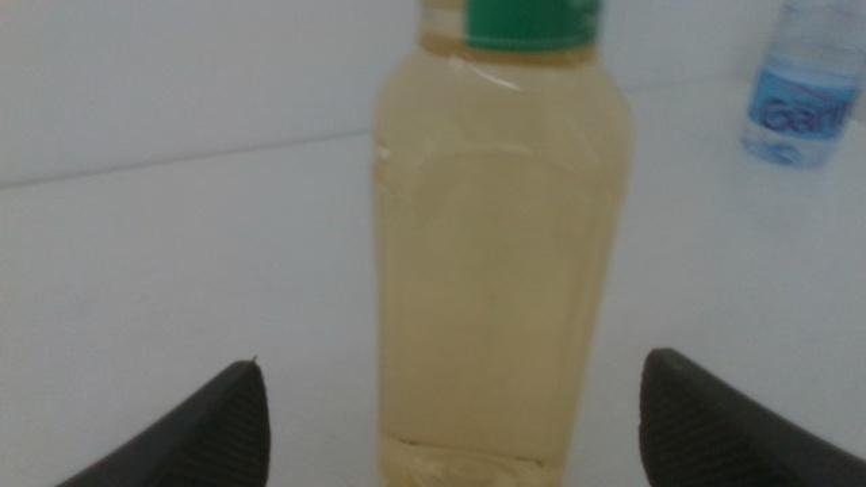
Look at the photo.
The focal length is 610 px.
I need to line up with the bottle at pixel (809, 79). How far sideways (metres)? right: 0.248 m
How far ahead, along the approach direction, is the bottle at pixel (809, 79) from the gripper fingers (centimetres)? 31.9 cm
